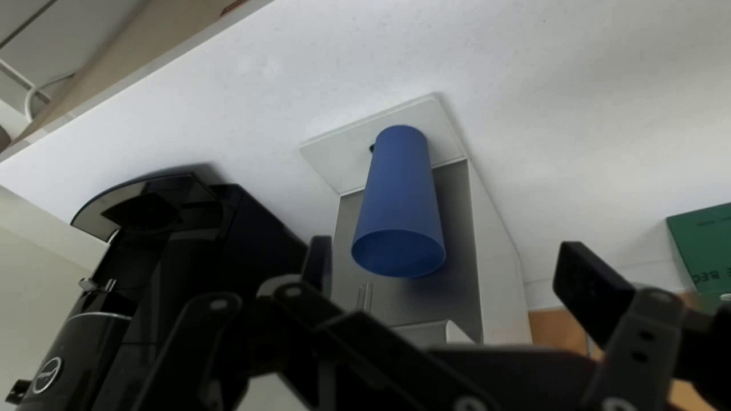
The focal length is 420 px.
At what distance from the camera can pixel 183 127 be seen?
1.706ft

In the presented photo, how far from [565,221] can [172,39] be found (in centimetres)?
56.5

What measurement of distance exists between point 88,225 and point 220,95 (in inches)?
13.51

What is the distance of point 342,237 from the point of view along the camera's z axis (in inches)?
20.28

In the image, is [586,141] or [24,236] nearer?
[586,141]

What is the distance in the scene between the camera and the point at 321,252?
14.0 cm

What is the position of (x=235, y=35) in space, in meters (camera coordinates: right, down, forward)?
(-0.132, -0.172, 0.418)

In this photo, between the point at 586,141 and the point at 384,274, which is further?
the point at 586,141

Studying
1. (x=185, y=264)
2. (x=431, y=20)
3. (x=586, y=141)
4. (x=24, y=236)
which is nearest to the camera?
(x=431, y=20)

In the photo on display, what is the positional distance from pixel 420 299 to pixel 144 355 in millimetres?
299

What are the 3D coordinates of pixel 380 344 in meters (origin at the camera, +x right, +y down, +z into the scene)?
(0.003, 0.029, 0.087)

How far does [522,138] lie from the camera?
48.5 centimetres

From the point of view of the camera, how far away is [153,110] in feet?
1.652

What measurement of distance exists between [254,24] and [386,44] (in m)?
0.129

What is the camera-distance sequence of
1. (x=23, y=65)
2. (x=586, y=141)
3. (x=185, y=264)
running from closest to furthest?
(x=586, y=141) → (x=185, y=264) → (x=23, y=65)

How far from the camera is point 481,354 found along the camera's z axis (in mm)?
95

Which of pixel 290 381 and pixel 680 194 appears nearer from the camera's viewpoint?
pixel 290 381

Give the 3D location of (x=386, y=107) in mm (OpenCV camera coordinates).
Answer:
(21, -113, 468)

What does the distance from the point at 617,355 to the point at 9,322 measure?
124.5 cm

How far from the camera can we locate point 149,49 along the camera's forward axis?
1.733ft

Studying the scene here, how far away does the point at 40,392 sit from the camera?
0.446 meters

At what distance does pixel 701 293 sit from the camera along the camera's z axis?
50.0 centimetres

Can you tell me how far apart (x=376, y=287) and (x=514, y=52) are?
0.274 meters
